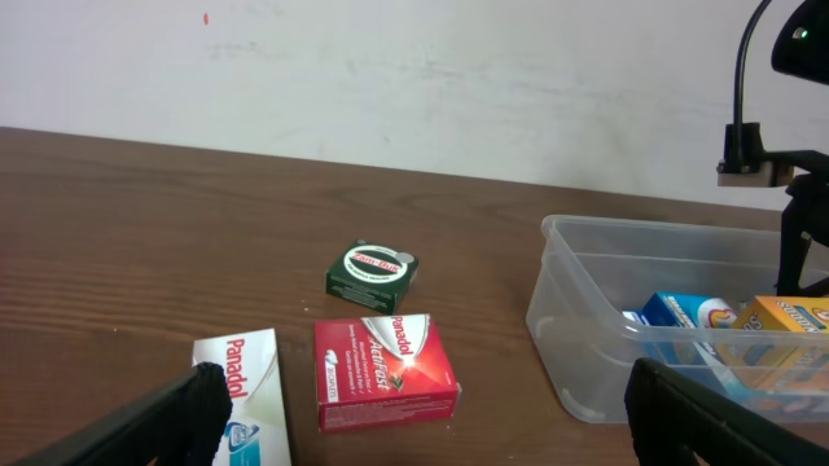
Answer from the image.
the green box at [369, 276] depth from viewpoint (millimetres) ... 358
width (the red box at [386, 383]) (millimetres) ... 85
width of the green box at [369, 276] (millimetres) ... 69
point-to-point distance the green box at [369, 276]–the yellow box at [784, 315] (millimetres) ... 304
